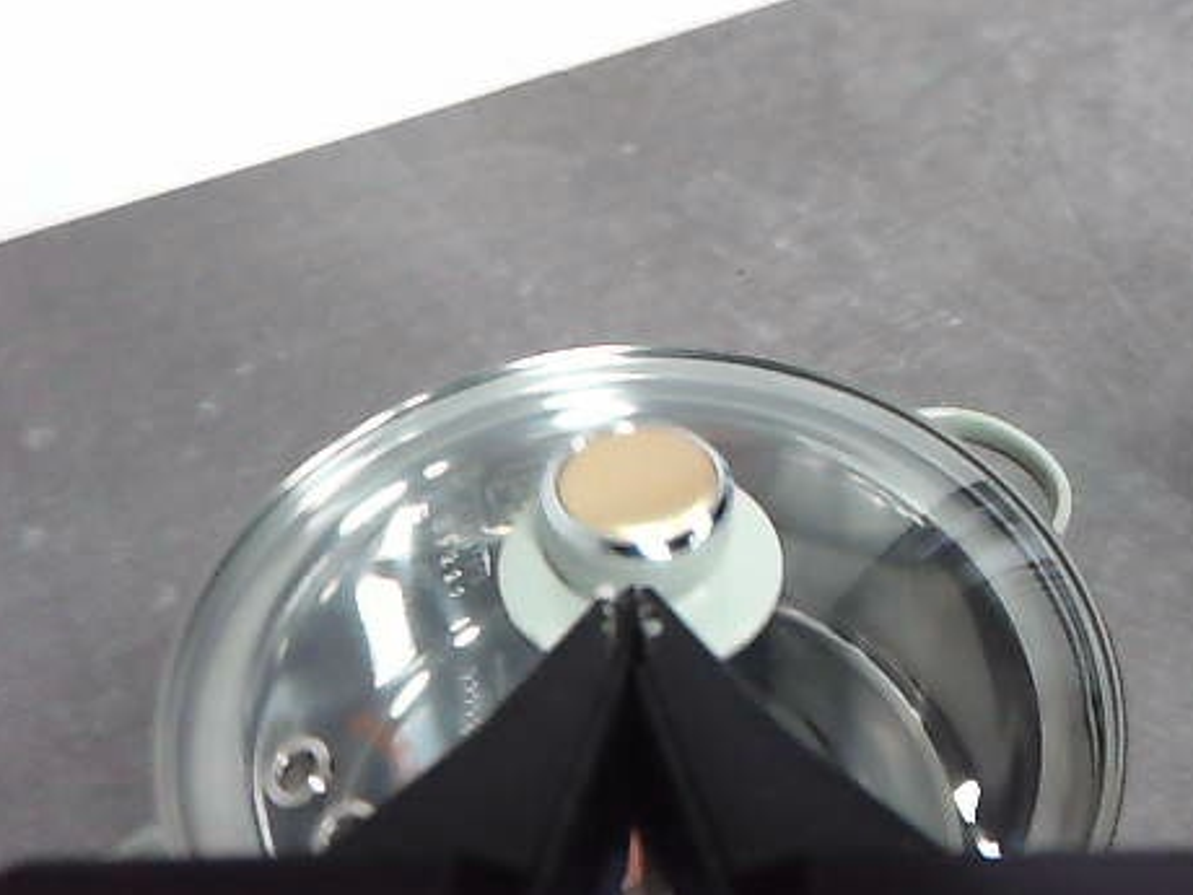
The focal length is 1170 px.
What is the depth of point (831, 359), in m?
0.605
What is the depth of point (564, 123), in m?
0.805
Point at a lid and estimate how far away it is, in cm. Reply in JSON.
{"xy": [449, 520], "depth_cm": 35.9}
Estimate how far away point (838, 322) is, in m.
0.628
